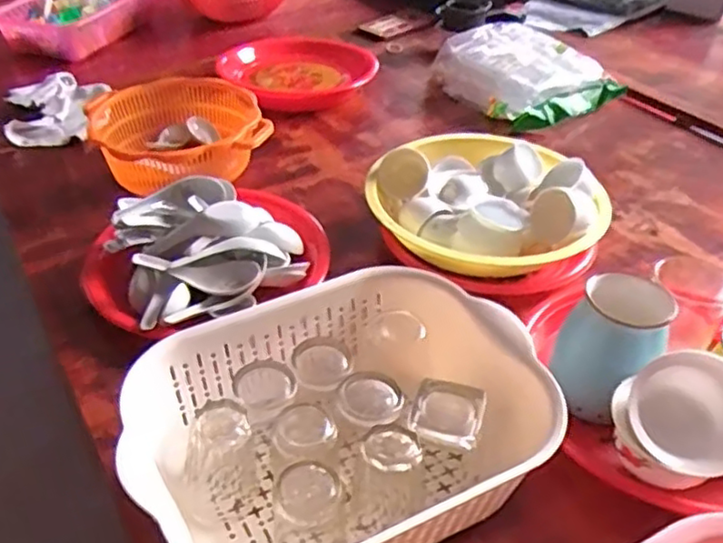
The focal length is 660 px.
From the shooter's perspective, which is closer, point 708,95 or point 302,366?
point 302,366

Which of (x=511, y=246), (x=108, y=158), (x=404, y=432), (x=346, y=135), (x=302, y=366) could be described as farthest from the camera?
(x=346, y=135)

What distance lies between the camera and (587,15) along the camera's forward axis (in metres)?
1.346

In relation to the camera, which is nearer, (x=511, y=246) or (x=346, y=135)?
(x=511, y=246)

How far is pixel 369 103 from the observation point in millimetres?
1091

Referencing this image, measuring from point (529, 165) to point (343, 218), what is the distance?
22.9cm

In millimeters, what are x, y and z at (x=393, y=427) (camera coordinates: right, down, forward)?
(22, 111, 473)

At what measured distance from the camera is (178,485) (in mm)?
507

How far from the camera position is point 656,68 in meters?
1.162

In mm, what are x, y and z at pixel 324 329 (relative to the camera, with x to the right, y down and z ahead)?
(-33, 51, 575)

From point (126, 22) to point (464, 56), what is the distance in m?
0.657

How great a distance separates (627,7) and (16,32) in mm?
1162

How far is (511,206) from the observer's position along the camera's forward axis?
73.2 centimetres

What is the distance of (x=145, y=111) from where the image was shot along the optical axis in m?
0.962

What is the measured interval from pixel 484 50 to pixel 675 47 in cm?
41.7

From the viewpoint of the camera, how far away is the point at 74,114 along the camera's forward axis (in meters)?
1.021

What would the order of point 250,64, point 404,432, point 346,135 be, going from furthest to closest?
point 250,64
point 346,135
point 404,432

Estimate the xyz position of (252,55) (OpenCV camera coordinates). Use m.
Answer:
(-0.194, -0.380, 1.167)

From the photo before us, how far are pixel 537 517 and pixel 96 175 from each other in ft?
2.494

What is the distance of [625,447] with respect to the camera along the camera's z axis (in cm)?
51.1

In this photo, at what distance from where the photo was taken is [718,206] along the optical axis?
0.858 m

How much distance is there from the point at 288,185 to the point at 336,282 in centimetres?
34.5

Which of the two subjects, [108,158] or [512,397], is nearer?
[512,397]
